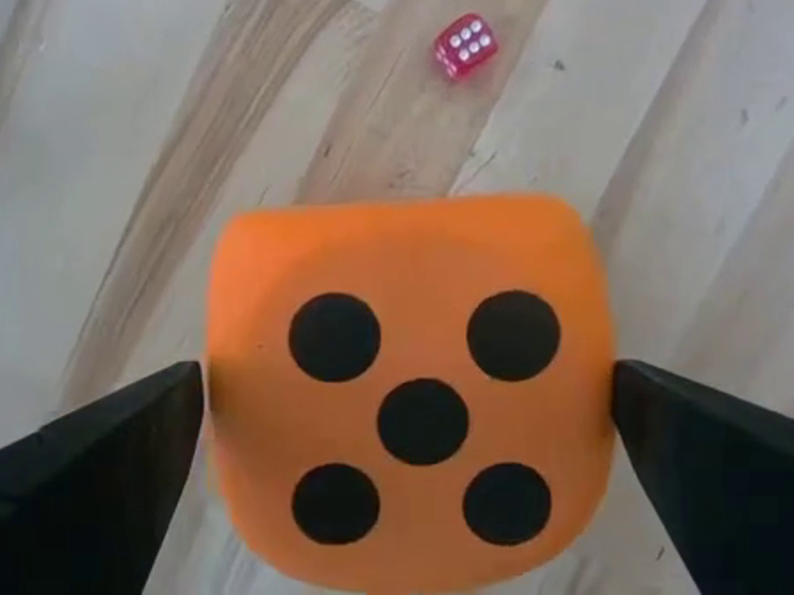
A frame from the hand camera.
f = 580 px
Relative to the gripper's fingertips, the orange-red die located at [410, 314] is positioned 0.1 centimetres left, 1.4 centimetres up and 0.1 centimetres back.
